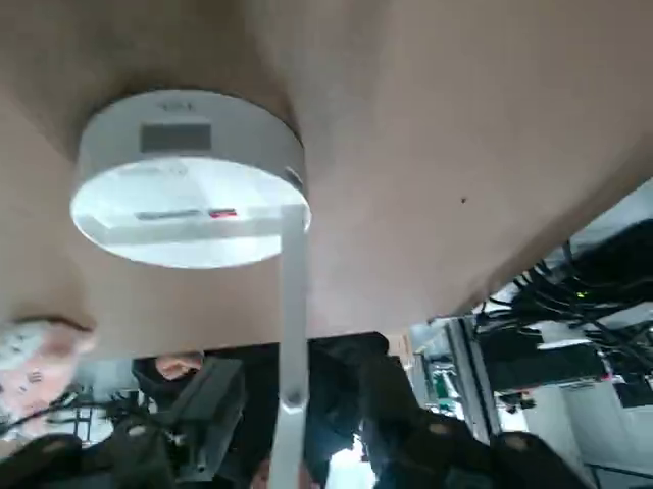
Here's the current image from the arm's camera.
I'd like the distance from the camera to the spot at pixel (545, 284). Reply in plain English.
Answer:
In this image, the depth of the spot at pixel (545, 284) is roughly 49.8 cm.
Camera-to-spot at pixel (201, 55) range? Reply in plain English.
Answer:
The distance from the camera to the spot at pixel (201, 55) is 15.7 cm.
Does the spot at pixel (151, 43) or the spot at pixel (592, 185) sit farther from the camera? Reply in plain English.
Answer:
Depth comparison of the spot at pixel (151, 43) and the spot at pixel (592, 185): the farther is the spot at pixel (592, 185).
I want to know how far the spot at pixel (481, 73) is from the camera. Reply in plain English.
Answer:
The distance from the camera to the spot at pixel (481, 73) comes out to 18.4 cm.
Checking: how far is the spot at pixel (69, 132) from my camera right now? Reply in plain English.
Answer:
Looking through the camera, the spot at pixel (69, 132) is about 18.5 cm away.
